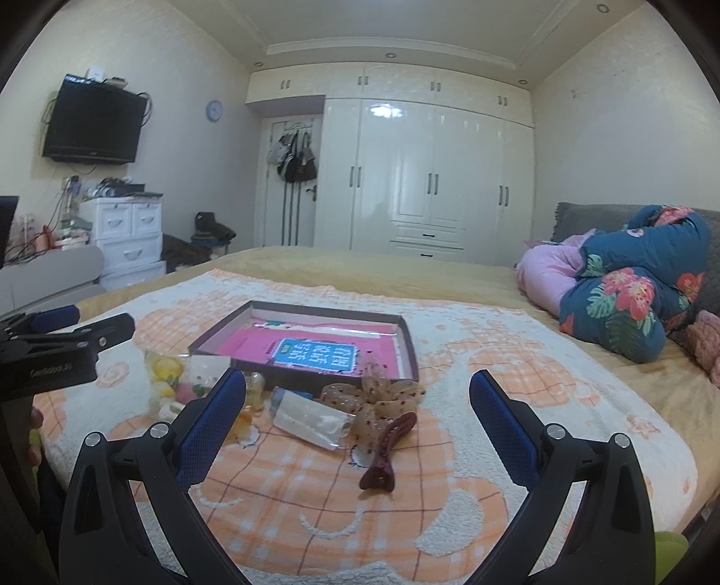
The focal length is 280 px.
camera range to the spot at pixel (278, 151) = 3.1 m
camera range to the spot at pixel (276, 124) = 3.0 m
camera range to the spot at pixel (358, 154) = 2.6 m
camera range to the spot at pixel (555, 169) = 2.0 m
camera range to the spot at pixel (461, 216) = 2.6 m
